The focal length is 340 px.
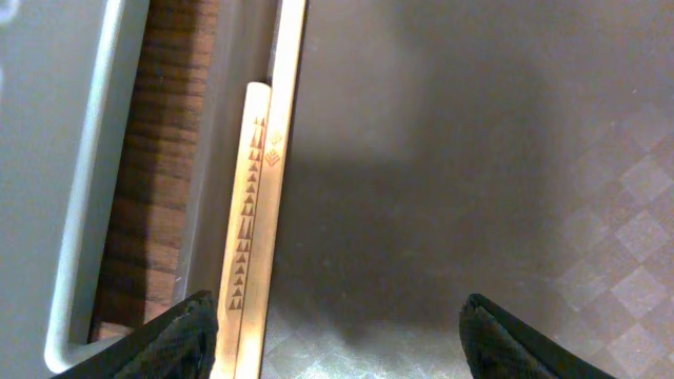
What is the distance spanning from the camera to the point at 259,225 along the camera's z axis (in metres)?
0.116

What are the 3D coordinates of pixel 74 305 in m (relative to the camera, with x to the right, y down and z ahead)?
(-0.070, 0.031, 0.090)

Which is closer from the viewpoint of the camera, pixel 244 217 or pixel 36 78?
pixel 36 78

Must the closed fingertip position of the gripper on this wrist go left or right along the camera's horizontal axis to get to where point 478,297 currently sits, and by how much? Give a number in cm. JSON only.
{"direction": "right", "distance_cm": 3.8}

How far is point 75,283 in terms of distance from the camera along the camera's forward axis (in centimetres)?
8.8

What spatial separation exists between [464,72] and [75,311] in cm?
13.8

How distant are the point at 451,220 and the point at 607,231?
49 millimetres

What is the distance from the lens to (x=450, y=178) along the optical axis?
0.373 feet

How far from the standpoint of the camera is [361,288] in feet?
0.371

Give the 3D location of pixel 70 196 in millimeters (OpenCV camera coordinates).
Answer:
(-69, 2, 87)

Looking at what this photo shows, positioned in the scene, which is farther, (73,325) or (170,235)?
(170,235)

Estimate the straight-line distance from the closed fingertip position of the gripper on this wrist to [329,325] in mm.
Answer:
21

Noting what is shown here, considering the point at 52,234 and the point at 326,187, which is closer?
the point at 52,234

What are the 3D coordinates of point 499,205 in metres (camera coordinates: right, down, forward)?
(0.052, 0.005, 0.112)

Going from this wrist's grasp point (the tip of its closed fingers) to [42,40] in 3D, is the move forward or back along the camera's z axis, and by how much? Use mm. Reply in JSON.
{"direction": "back", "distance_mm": 18}

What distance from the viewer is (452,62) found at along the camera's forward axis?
0.383 ft

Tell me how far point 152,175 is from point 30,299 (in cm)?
5.4

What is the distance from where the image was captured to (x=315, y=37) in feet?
0.398

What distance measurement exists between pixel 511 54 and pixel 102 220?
150 millimetres

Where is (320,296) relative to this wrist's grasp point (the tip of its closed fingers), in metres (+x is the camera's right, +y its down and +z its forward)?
(-0.005, 0.002, 0.019)

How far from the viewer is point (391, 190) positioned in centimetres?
11.5

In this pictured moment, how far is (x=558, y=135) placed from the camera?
0.368 feet

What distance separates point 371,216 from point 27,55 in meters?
0.097

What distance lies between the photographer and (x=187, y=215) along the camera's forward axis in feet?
0.390

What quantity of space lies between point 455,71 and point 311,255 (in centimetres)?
8.0
